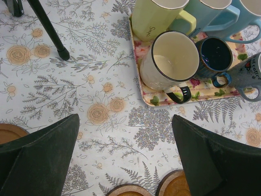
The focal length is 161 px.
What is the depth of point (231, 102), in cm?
37.9
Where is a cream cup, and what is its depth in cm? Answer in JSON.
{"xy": [173, 57], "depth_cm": 31.8}
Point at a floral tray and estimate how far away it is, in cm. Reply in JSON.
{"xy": [163, 100], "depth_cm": 33.7}
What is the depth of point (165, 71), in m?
0.341
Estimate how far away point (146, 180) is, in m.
0.301
